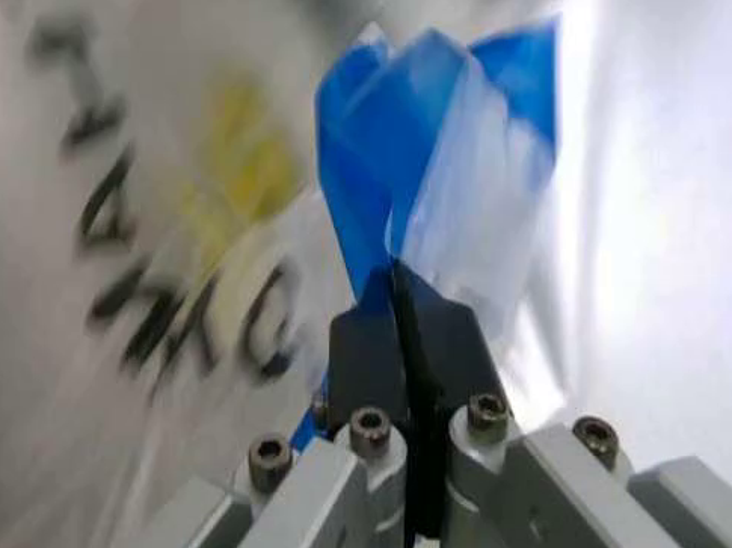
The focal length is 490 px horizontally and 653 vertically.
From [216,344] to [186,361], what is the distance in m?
0.03

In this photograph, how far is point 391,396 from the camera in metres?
0.10

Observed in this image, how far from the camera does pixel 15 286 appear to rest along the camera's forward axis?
10.33 inches

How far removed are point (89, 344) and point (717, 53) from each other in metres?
0.32

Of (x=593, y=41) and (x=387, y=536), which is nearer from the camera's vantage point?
(x=387, y=536)

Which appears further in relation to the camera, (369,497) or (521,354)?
(521,354)

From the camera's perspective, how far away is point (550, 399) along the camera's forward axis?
220 millimetres

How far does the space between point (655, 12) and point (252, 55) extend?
0.20 metres

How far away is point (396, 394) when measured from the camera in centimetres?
9.8

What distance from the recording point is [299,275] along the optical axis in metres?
0.29

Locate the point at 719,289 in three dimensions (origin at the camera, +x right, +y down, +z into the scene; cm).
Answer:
(15.5, 0.5, 22.2)

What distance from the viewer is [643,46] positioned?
0.21 meters

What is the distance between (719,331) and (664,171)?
5.9cm

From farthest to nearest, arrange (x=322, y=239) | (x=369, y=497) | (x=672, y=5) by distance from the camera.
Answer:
(x=322, y=239) → (x=672, y=5) → (x=369, y=497)

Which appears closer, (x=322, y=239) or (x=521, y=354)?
(x=521, y=354)

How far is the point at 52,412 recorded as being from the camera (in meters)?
0.25

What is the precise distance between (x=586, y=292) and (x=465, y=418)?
0.18 metres

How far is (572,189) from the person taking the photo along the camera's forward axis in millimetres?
219

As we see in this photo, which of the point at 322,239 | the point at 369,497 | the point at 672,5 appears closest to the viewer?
the point at 369,497

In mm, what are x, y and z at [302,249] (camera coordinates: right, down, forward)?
(-38, -10, 289)

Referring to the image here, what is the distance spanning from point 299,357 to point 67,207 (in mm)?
189

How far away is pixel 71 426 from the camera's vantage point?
25.3cm

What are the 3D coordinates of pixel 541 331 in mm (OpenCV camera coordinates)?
(77, 19, 219)
